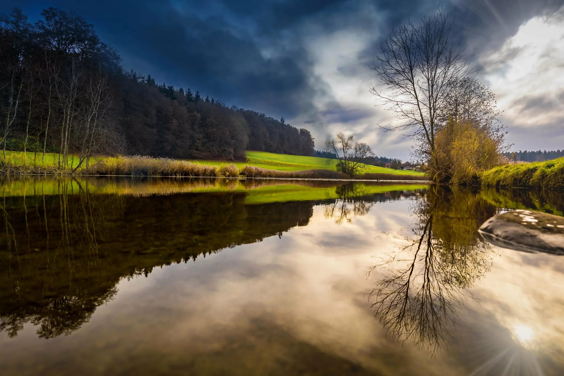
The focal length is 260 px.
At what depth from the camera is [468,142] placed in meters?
10.6

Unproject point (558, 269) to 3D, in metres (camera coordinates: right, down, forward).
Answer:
(2.19, 0.64, 2.08)

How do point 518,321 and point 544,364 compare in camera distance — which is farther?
point 518,321

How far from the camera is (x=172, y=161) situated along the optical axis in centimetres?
2137

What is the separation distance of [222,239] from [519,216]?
12.1 feet

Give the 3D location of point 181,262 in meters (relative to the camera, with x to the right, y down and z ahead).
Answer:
(-0.83, 0.61, 2.20)

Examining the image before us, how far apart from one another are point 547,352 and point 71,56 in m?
38.1

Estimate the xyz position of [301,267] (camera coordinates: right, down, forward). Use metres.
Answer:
(0.16, 0.64, 2.15)

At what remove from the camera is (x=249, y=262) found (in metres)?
2.23

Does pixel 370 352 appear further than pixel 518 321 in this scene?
No

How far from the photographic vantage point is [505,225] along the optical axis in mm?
3255

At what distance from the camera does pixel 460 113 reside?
1404 centimetres

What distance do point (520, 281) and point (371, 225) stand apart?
2.23m

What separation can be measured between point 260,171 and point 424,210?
20.9 m

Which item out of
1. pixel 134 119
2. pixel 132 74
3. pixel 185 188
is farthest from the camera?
pixel 132 74

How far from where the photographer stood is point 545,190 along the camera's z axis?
32.5ft

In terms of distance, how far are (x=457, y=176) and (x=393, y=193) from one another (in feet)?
11.5

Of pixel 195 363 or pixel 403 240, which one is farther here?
pixel 403 240

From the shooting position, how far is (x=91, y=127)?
23120 mm

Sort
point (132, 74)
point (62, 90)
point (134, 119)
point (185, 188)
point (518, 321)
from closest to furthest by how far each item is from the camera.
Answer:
point (518, 321)
point (185, 188)
point (62, 90)
point (134, 119)
point (132, 74)

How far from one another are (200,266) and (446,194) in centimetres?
930

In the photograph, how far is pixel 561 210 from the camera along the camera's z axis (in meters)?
4.63

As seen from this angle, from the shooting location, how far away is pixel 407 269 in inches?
83.8
